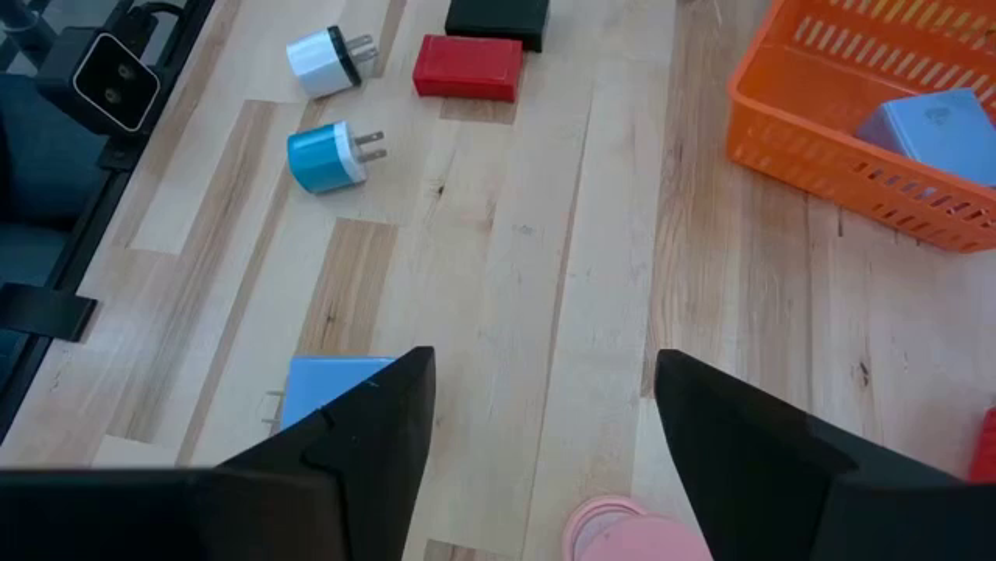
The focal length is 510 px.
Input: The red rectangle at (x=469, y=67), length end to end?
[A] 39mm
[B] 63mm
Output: B
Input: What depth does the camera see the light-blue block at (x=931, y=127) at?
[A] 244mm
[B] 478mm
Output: A
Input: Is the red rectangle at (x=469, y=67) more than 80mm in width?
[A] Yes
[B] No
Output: B
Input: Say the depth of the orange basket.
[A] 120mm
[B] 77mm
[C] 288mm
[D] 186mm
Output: C
